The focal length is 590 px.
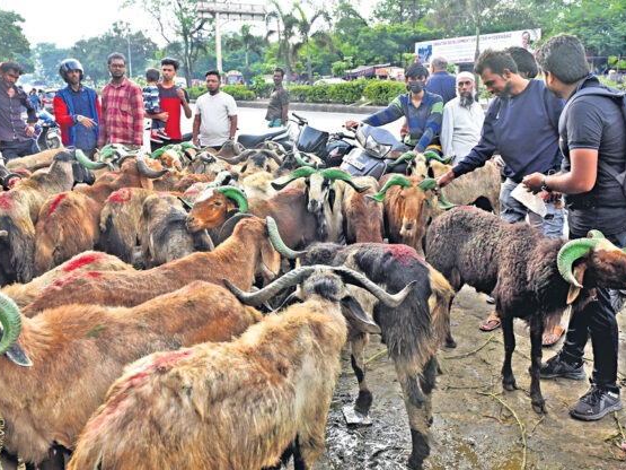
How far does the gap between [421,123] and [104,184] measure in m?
4.23

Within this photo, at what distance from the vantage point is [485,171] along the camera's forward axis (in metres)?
8.11

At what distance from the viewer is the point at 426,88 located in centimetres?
901

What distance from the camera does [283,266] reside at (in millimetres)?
6569

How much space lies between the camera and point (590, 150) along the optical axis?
384 cm

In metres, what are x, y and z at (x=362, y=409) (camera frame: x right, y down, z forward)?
(0.38, 1.32, 4.44)

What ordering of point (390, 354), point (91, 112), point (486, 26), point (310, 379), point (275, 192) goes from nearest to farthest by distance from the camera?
1. point (310, 379)
2. point (390, 354)
3. point (275, 192)
4. point (91, 112)
5. point (486, 26)

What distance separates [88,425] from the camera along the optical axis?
2.63 m

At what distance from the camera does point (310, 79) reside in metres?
48.8

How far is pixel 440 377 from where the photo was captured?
492cm

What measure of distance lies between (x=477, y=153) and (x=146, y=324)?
11.2ft

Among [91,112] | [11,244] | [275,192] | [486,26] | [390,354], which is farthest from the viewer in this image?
[486,26]

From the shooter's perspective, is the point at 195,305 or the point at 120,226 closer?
the point at 195,305

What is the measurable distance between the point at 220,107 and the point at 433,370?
277 inches

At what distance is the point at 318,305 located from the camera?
3.58 m

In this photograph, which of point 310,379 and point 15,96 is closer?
point 310,379

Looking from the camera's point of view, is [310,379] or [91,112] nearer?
[310,379]

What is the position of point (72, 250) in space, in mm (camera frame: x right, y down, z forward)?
(-2442, 155, 6078)

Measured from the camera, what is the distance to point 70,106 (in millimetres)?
9273

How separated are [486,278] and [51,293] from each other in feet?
10.9

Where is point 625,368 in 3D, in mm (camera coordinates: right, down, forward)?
(2680, 1147, 4963)

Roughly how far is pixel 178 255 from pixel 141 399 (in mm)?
3298

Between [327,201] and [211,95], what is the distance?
13.8 feet
